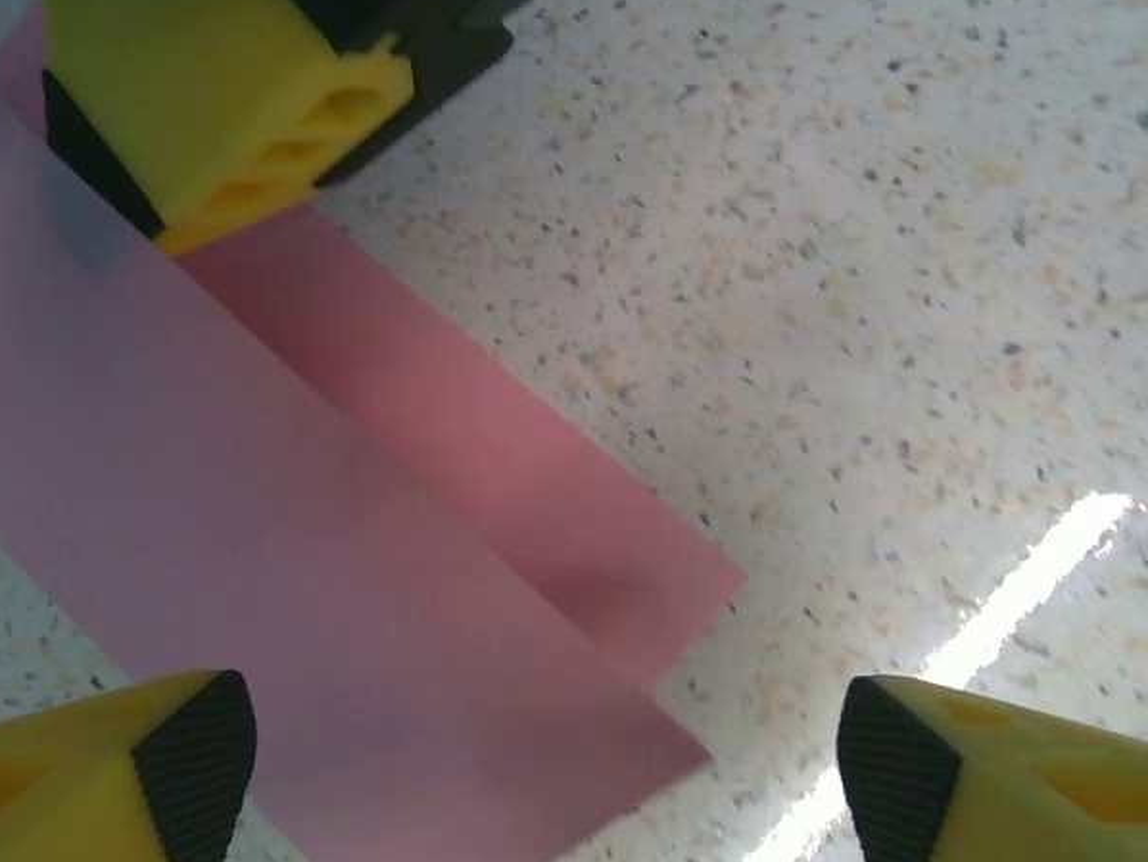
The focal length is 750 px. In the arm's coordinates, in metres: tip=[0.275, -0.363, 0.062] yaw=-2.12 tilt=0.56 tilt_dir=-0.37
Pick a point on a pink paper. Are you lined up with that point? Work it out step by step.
Pink paper: pixel (592, 538)
Going straight down, the gripper lands at: (573, 636)
Error right in the image ≈ 0.004 m
Error up in the image ≈ 0.019 m
Image right, in the arm's axes = (cos(yaw), sin(yaw)) = (cos(-2.12), sin(-2.12)) = (-0.522, -0.853)
Image up, in the arm's axes = (-sin(yaw), cos(yaw)) = (0.853, -0.522)
Move = error right × image right + error up × image up = 0.004 × (-0.522, -0.853) + 0.019 × (0.853, -0.522) = (0.014, -0.013) m
Target = tip + move = (0.275, -0.363) + (0.014, -0.013) = (0.289, -0.376) m
Length of the move = √(0.014² + (-0.013)²) = 0.019 m
Lined up (within 0.02 m)? 0.019 < 0.02, so yes
